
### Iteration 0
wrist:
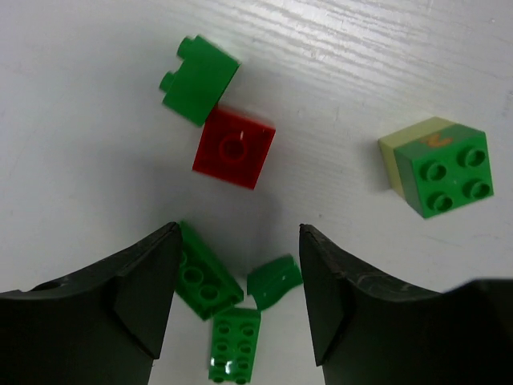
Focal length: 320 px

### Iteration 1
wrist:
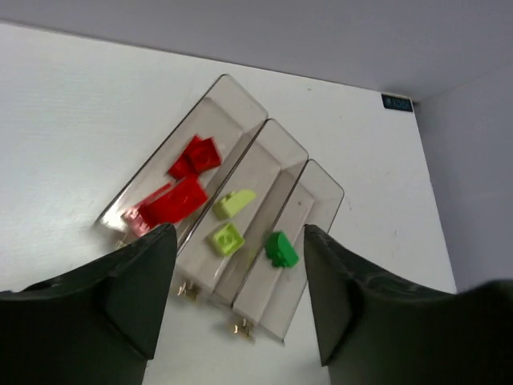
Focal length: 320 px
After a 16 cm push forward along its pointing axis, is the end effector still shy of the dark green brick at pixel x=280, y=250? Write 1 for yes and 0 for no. 0
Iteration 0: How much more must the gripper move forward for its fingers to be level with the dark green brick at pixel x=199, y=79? 3.6 cm
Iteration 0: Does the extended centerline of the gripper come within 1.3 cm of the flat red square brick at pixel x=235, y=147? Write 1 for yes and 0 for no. 0
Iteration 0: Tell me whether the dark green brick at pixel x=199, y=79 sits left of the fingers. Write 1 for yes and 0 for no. 1
